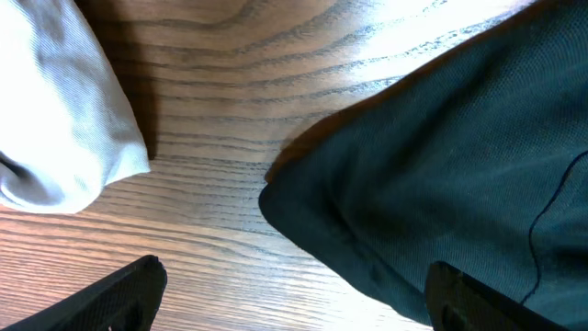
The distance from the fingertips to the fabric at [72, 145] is 88 millimeters.
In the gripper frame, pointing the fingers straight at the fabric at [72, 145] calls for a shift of 77 millimeters to the left and 33 millimeters up.
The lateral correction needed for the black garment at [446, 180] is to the right.
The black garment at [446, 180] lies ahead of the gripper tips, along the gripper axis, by 45 millimeters.
